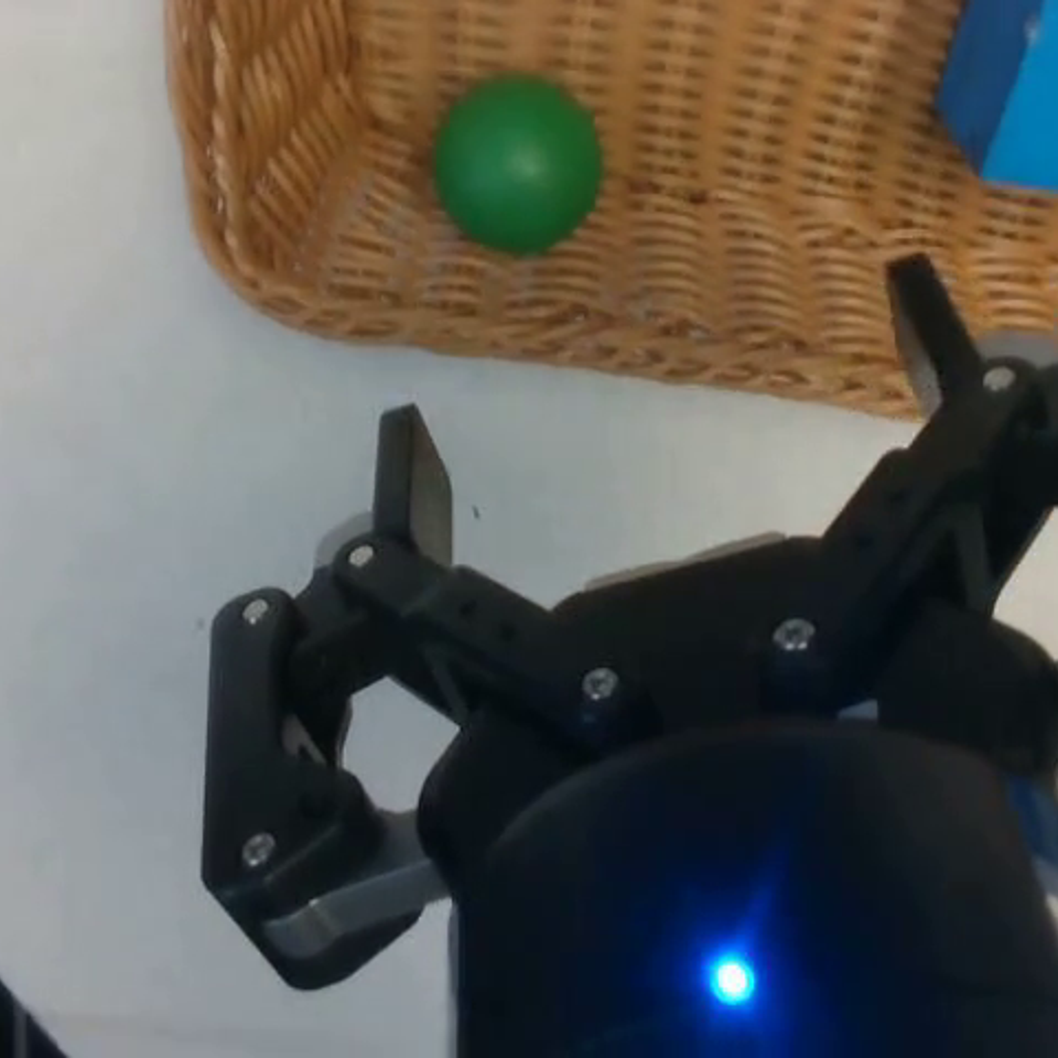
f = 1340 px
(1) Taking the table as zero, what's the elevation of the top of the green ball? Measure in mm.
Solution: 44
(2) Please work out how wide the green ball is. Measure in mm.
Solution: 42
